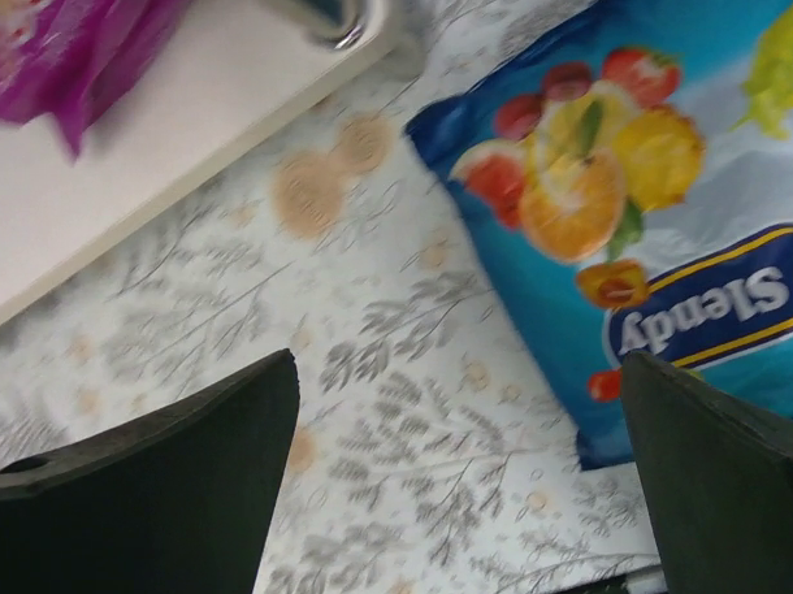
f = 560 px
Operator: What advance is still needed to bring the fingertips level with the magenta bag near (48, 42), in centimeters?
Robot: 10.8 centimeters
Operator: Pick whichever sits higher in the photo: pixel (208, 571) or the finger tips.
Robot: the finger tips
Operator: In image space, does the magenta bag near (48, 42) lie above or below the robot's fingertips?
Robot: above
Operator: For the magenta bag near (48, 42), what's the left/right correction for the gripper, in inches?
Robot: 5.6 inches to the left
